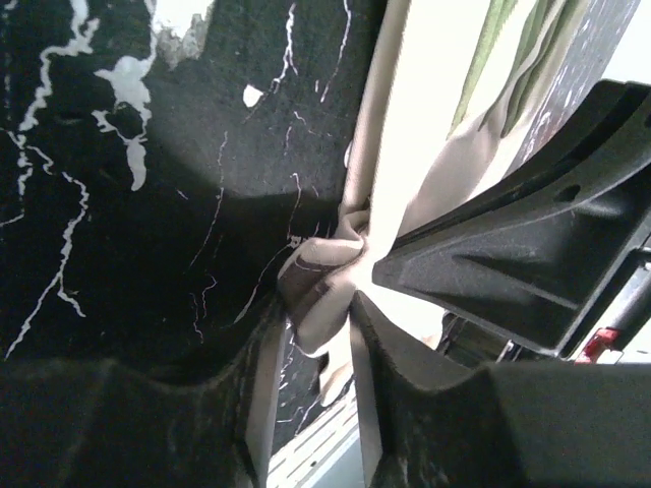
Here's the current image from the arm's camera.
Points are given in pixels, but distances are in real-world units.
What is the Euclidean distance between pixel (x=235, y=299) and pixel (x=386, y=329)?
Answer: 5.4 cm
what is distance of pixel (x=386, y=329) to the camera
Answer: 10.1 cm
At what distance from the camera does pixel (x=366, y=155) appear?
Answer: 14.4 cm
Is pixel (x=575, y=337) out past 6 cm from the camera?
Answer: Yes
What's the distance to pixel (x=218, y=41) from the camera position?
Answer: 8.4 cm
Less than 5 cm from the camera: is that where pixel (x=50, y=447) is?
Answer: Yes
